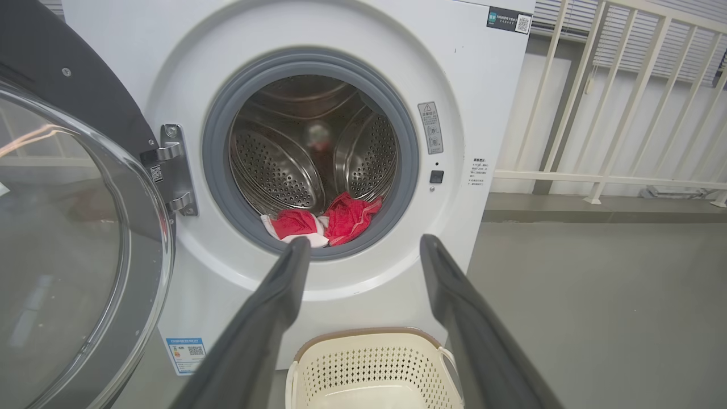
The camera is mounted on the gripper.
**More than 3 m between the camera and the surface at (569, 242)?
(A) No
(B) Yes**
(A) No

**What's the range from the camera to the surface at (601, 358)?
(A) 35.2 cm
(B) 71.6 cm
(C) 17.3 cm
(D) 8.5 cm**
(B) 71.6 cm

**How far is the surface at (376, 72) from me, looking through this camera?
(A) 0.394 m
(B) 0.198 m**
(A) 0.394 m

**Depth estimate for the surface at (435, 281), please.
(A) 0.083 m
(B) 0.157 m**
(A) 0.083 m

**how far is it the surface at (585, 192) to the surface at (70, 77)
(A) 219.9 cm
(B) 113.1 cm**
(A) 219.9 cm

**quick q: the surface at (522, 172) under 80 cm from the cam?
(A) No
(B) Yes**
(A) No

